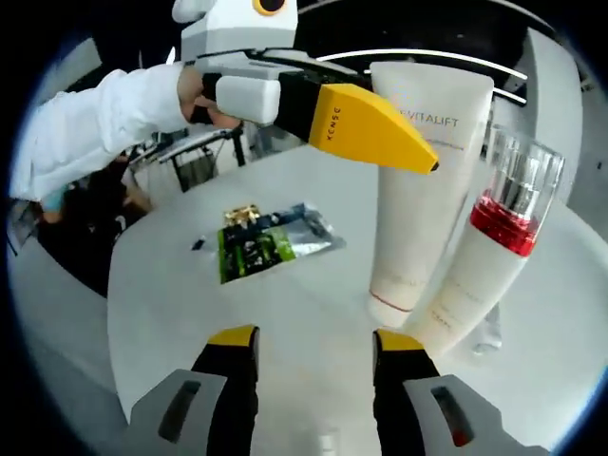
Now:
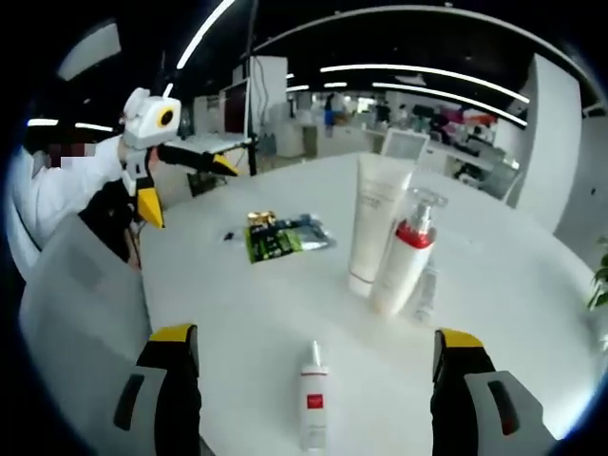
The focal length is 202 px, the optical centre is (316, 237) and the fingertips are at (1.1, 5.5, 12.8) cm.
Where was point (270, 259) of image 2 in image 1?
[248, 276]
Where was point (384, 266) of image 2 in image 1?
[439, 280]
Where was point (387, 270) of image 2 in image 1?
[443, 287]
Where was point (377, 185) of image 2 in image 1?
[427, 121]
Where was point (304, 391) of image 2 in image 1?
out of view
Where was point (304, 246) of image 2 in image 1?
[297, 251]
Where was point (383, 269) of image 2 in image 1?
[436, 285]
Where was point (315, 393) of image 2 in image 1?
out of view
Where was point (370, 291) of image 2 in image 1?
[406, 322]
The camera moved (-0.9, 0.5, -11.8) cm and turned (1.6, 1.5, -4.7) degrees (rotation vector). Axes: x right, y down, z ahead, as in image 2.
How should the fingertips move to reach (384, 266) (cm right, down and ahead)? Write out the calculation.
Match in image 1: (439, 280)
Lens distortion: too large to triangulate
Estimated depth ≈ 22.2 cm
Right of the camera ≈ 7.8 cm
Down from the camera ≈ 3.3 cm
Offset = (right, down, depth) - fingertips = (7.8, 3.3, 22.2) - (1.1, 5.5, 12.8) = (6.7, -2.2, 9.4) cm
Between the fingers? no
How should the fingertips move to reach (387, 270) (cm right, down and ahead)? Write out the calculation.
Match in image 1: (443, 287)
Lens distortion: too large to triangulate
Estimated depth ≈ 21.6 cm
Right of the camera ≈ 8.0 cm
Down from the camera ≈ 3.7 cm
Offset = (right, down, depth) - fingertips = (8.0, 3.7, 21.6) - (1.1, 5.5, 12.8) = (6.9, -1.8, 8.8) cm
Between the fingers? no
